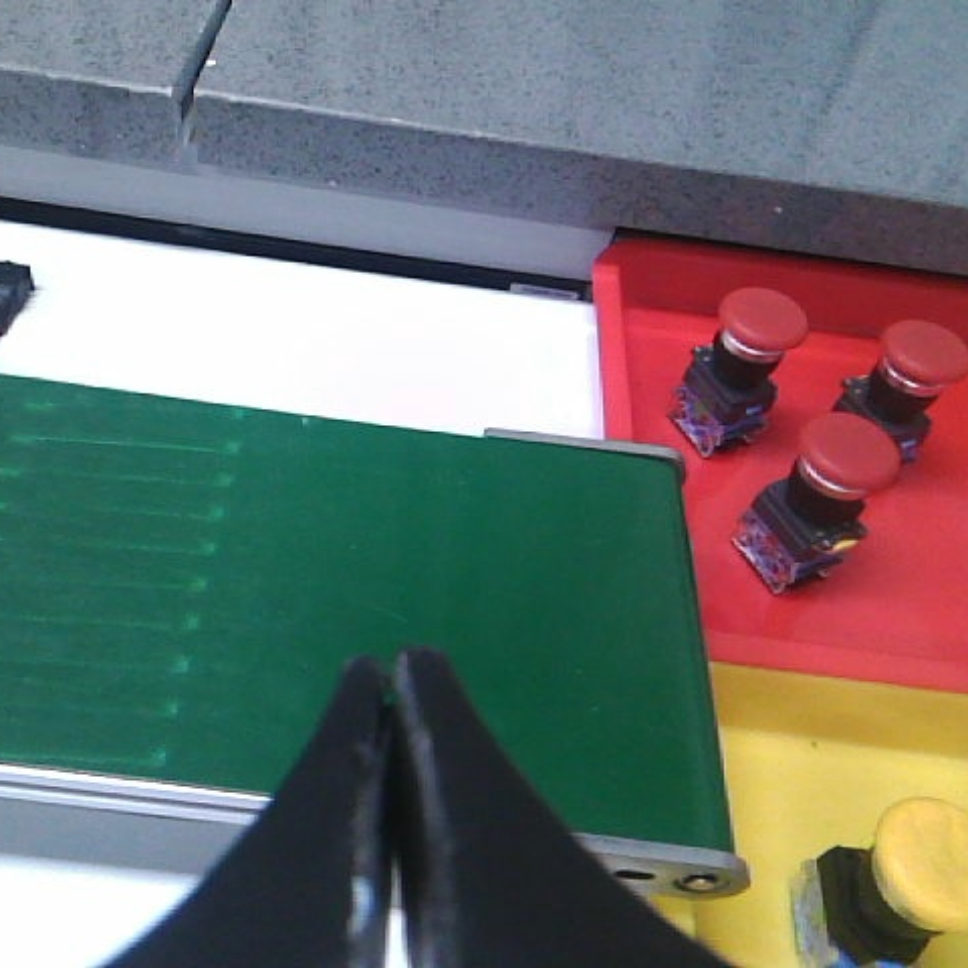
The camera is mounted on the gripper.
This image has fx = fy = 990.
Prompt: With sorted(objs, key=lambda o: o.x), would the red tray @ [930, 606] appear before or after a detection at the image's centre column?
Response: after

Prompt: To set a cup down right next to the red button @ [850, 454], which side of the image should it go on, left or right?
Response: right

